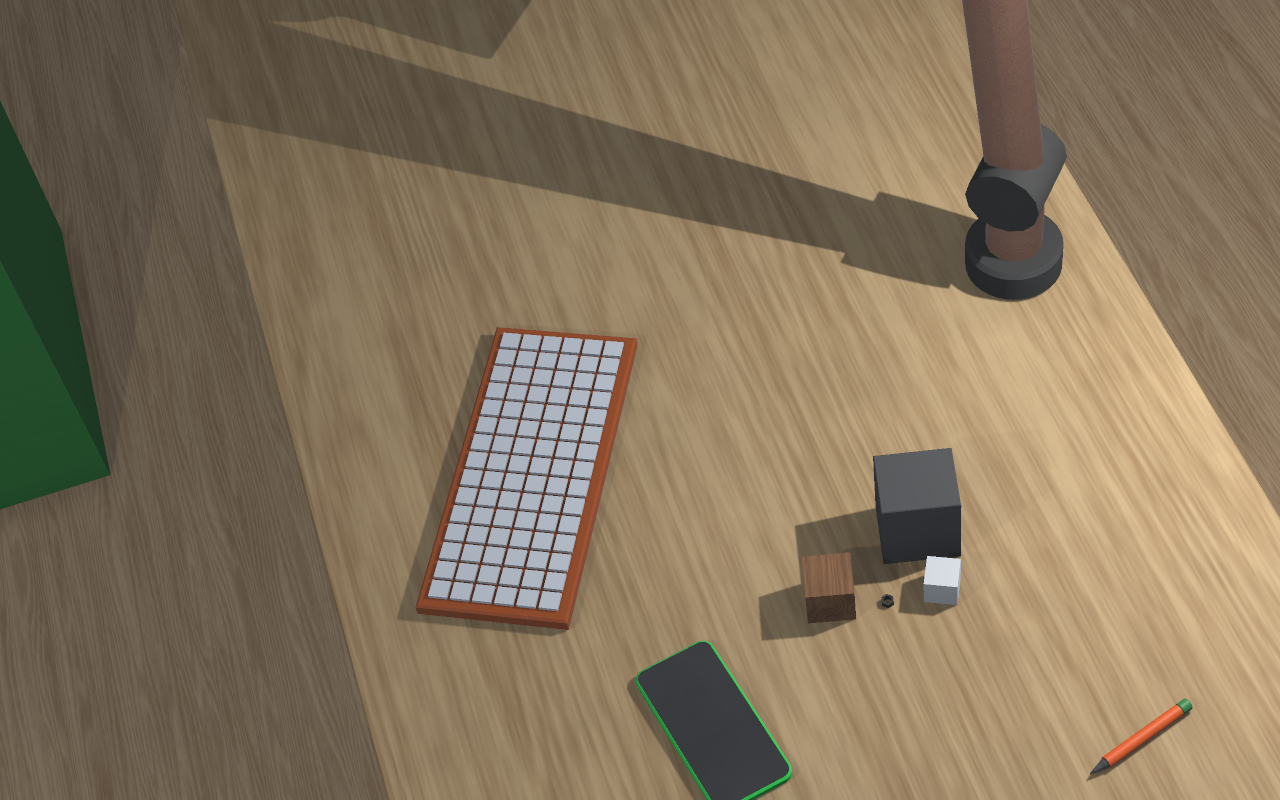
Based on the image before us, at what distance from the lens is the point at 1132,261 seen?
2821 mm

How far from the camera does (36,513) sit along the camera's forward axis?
2.772 m

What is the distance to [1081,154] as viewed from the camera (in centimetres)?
293.9

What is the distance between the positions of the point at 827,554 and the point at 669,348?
29.1cm

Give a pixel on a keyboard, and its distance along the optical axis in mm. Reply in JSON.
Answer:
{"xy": [529, 479], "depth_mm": 1931}

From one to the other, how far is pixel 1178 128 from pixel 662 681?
57.25 inches

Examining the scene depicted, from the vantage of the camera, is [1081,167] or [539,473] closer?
[539,473]

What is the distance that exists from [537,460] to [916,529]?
339mm

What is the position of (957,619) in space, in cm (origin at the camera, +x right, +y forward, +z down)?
(25.7, 181.9, 17.7)

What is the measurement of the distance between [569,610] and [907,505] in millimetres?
290

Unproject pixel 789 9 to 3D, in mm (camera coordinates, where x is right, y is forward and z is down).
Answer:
(151, 2272, -394)

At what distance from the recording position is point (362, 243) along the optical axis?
7.030 feet

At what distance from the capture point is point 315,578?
2667mm

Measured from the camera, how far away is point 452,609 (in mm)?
1864

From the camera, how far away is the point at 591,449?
1943 mm

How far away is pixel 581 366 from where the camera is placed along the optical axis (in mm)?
2000

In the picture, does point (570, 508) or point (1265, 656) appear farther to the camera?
point (570, 508)

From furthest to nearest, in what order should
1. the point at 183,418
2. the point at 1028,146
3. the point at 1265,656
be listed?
the point at 183,418, the point at 1028,146, the point at 1265,656
